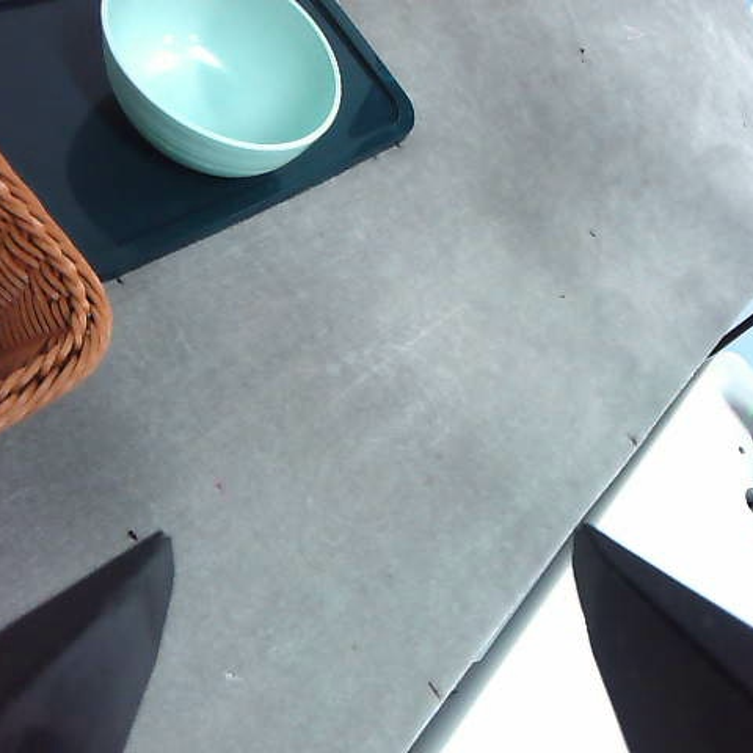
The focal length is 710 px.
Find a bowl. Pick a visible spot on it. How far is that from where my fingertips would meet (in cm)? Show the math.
Where the fingertips would meet: pixel (381, 548), depth ≈ 12.3 cm
Bowl: pixel (229, 85), depth ≈ 41.5 cm
Ahead = object depth - fingertip depth = 41.5 - 12.3 = 29.2 cm
Right of the fingertips ≈ -8.6 cm
Down from the fingertips ≈ -19.9 cm
Distance = sqrt(ahead^2 + right^2 + down^2) = sqrt(29.2^2 + (-8.6)^2 + (-19.9)^2) = 36.4 cm
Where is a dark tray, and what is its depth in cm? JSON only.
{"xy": [21, 61], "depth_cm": 36.3}
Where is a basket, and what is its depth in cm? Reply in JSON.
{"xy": [7, 306], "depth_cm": 28.6}
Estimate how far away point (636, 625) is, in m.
0.10
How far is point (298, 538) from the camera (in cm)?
34.0
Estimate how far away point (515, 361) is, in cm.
45.1
